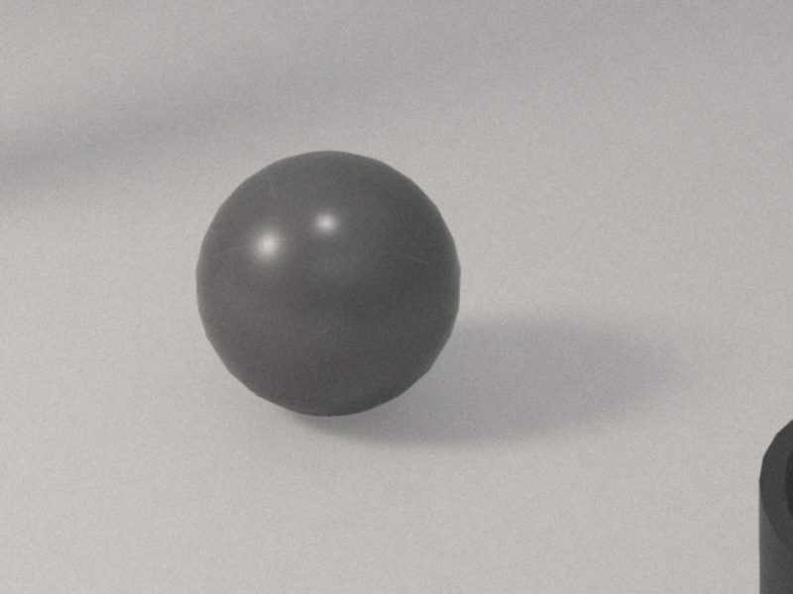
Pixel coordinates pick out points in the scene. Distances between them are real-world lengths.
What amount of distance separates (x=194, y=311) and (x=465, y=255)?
0.090m

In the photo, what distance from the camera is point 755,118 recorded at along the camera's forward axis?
26.44 inches

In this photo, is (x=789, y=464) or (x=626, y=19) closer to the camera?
(x=789, y=464)

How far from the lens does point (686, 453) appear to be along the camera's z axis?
1.429 ft

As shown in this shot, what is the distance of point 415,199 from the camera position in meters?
0.429

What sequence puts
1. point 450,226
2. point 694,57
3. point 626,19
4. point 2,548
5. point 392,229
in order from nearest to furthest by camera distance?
point 2,548, point 392,229, point 450,226, point 694,57, point 626,19

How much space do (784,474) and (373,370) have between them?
0.685 feet

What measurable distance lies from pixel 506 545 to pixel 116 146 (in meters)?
0.288

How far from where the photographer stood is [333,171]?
424 millimetres

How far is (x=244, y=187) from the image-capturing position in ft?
1.415

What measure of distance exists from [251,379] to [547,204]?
18.6cm

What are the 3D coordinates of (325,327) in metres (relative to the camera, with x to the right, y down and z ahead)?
(-0.017, 0.007, 0.412)

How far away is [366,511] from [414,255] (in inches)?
2.42

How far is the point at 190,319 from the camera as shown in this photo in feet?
1.644

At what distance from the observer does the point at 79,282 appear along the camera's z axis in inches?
20.58

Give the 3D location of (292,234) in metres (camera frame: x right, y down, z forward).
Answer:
(-0.024, -0.015, 0.413)

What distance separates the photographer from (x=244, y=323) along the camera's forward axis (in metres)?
0.418

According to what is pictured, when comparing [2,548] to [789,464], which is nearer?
[789,464]

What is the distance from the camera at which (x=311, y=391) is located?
424mm

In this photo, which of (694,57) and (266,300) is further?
(694,57)

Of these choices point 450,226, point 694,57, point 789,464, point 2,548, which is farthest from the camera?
point 694,57

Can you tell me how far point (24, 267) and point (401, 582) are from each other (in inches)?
7.91

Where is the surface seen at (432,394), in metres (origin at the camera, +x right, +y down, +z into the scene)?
(0.009, 0.026, 0.462)
